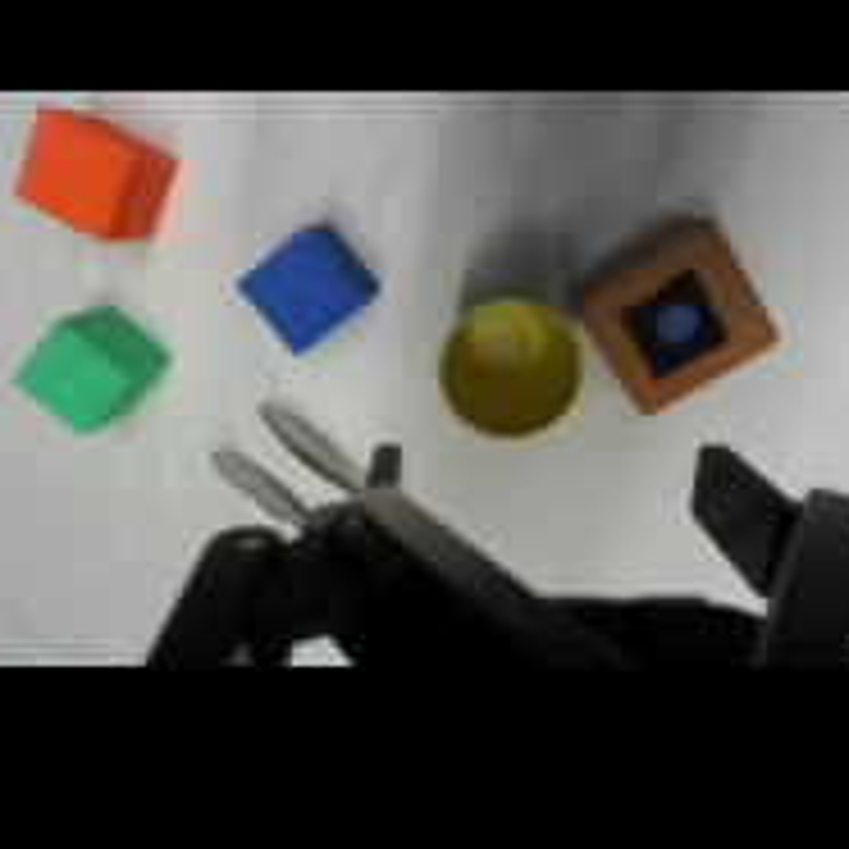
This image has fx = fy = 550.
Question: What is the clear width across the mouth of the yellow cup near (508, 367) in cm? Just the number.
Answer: 6.9

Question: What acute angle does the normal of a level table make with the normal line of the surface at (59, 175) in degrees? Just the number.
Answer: 1

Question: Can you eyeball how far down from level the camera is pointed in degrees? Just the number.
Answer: 69

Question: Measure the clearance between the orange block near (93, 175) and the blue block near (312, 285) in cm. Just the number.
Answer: 7.5

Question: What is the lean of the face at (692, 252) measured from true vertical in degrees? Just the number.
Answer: 86

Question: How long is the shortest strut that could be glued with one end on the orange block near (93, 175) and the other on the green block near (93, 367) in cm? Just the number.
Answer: 5.3

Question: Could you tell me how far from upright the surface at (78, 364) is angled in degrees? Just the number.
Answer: 89

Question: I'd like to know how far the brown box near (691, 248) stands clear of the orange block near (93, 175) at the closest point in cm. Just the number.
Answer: 25.3

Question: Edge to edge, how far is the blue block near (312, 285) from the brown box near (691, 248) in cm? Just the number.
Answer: 11.6

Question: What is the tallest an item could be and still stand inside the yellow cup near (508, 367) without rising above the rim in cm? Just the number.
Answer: 7.3

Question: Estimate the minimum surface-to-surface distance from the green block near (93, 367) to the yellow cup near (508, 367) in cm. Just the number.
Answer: 19.2

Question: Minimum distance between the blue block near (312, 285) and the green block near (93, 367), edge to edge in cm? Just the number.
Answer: 9.1

